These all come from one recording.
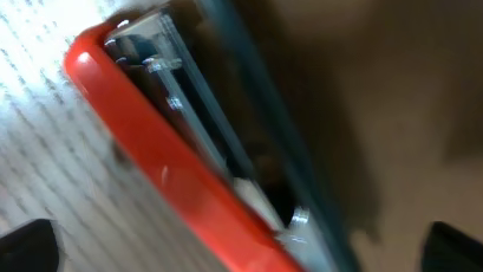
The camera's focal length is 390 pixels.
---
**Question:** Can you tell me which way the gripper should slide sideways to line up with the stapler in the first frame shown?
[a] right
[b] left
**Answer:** [b]

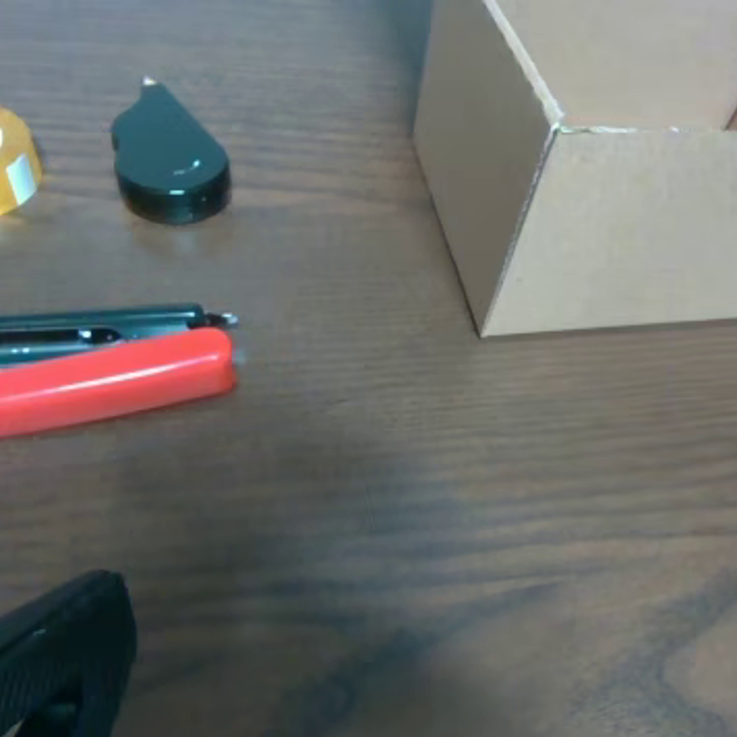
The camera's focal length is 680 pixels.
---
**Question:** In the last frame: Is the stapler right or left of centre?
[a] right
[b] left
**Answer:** [b]

